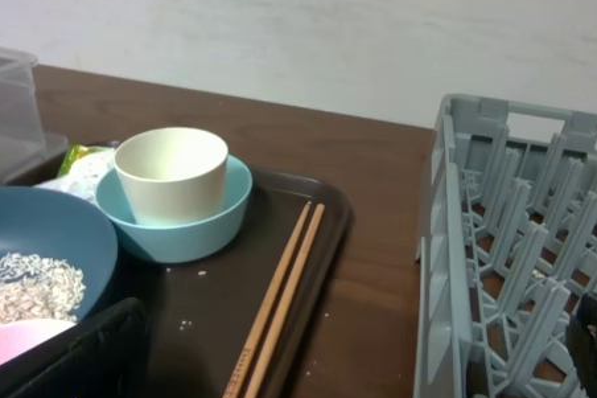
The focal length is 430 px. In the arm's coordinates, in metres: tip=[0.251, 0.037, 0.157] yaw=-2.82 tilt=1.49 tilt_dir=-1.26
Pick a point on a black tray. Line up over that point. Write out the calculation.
Black tray: pixel (211, 299)
Where the gripper would land: below the picture
Offset right in the picture ≈ -0.090 m
Offset up in the picture ≈ 0.158 m
Picture right, in the arm's axes = (cos(yaw), sin(yaw)) = (cos(-2.82), sin(-2.82)) = (-0.949, -0.316)
Picture up, in the arm's axes = (-sin(yaw), cos(yaw)) = (0.316, -0.949)
Move = offset right × picture right + offset up × picture up = -0.090 × (-0.949, -0.316) + 0.158 × (0.316, -0.949) = (0.135, -0.122) m
Target = tip + move = (0.251, 0.037) + (0.135, -0.122) = (0.386, -0.085) m
Distance to move = √(0.135² + (-0.122)²) = 0.182 m
Lined up before the move (within 0.02 m)? 0.182 ≥ 0.02, so no
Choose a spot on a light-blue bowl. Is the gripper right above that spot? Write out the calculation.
Light-blue bowl: pixel (178, 243)
Where the gripper would land: below the picture
Offset right in the picture ≈ -0.114 m
Offset up in the picture ≈ 0.176 m
Picture right, in the arm's axes = (cos(yaw), sin(yaw)) = (cos(-2.82), sin(-2.82)) = (-0.949, -0.316)
Picture up, in the arm's axes = (-sin(yaw), cos(yaw)) = (0.316, -0.949)
Move = offset right × picture right + offset up × picture up = -0.114 × (-0.949, -0.316) + 0.176 × (0.316, -0.949) = (0.164, -0.131) m
Target = tip + move = (0.251, 0.037) + (0.164, -0.131) = (0.415, -0.094) m
Distance to move = √(0.164² + (-0.131)²) = 0.210 m
Lined up (within 0.02 m)? 0.210 ≥ 0.02, so no
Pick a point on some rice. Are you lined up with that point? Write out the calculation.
Rice: pixel (20, 288)
Where the gripper would land: below the picture
Offset right in the picture ≈ -0.214 m
Offset up in the picture ≈ 0.147 m
Picture right, in the arm's axes = (cos(yaw), sin(yaw)) = (cos(-2.82), sin(-2.82)) = (-0.949, -0.316)
Picture up, in the arm's axes = (-sin(yaw), cos(yaw)) = (0.316, -0.949)
Move = offset right × picture right + offset up × picture up = -0.214 × (-0.949, -0.316) + 0.147 × (0.316, -0.949) = (0.250, -0.072) m
Target = tip + move = (0.251, 0.037) + (0.250, -0.072) = (0.501, -0.035) m
Distance to move = √(0.250² + (-0.072)²) = 0.260 m
Lined up (within 0.02 m)? 0.260 ≥ 0.02, so no
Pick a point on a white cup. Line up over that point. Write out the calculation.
White cup: pixel (173, 158)
Where the gripper would land: below the picture
Offset right in the picture ≈ -0.133 m
Offset up in the picture ≈ 0.229 m
Picture right, in the arm's axes = (cos(yaw), sin(yaw)) = (cos(-2.82), sin(-2.82)) = (-0.949, -0.316)
Picture up, in the arm's axes = (-sin(yaw), cos(yaw)) = (0.316, -0.949)
Move = offset right × picture right + offset up × picture up = -0.133 × (-0.949, -0.316) + 0.229 × (0.316, -0.949) = (0.199, -0.175) m
Target = tip + move = (0.251, 0.037) + (0.199, -0.175) = (0.450, -0.138) m
Distance to move = √(0.199² + (-0.175)²) = 0.265 m
Lined up before the move (within 0.02 m)? 0.265 ≥ 0.02, so no
